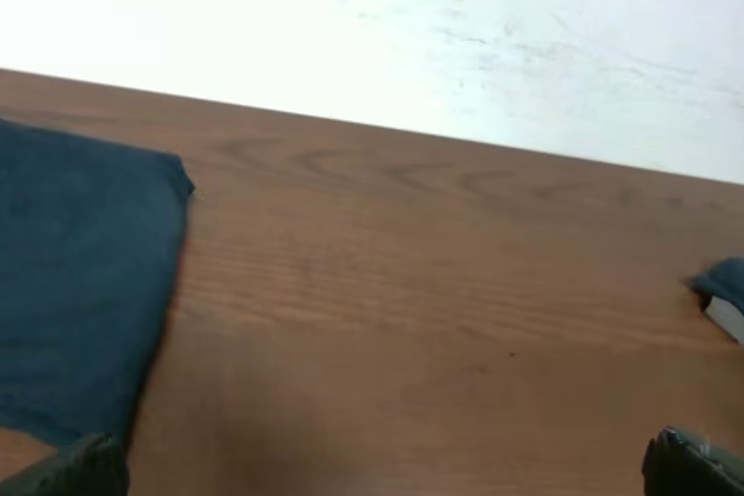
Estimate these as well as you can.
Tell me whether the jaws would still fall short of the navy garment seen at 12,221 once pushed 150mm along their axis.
Yes.

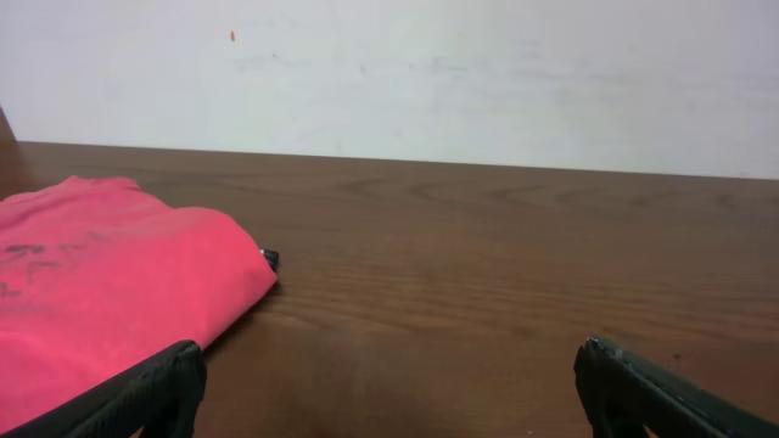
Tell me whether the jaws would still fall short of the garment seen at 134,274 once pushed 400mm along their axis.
No.

